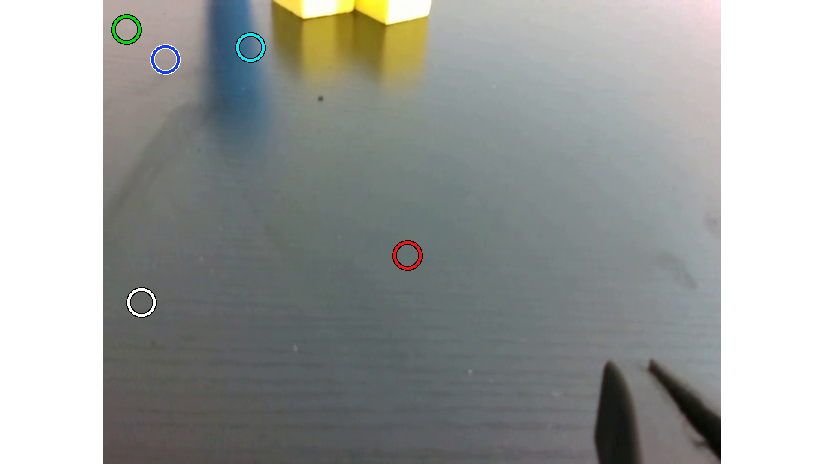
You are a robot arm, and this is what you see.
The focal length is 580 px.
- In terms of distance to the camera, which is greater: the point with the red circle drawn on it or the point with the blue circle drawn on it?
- the point with the blue circle drawn on it
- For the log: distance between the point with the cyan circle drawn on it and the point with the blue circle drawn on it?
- ~1.6 inches
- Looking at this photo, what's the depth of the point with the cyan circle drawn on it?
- ~11.0 inches
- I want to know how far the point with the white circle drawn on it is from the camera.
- ~6.1 inches
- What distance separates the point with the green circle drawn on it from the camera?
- ~10.7 inches
